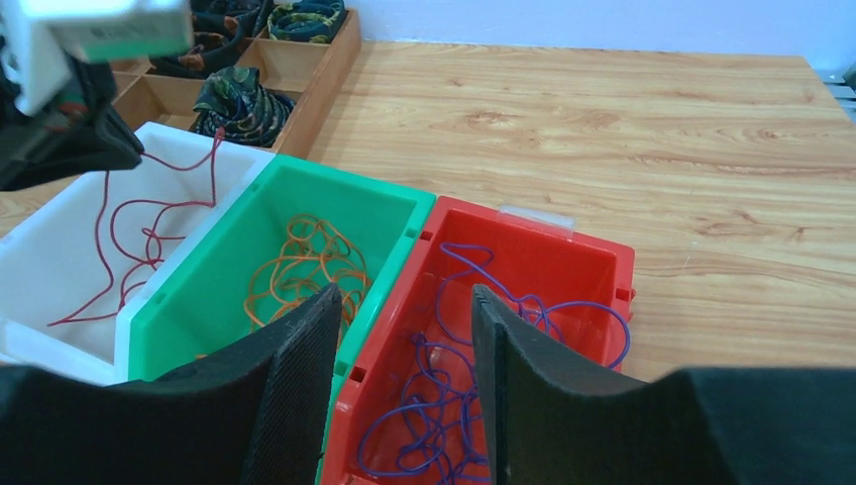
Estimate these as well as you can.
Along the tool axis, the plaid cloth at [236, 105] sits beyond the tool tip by 25 centimeters.
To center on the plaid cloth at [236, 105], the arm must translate left.
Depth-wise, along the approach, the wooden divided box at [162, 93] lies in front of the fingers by 31 centimeters.
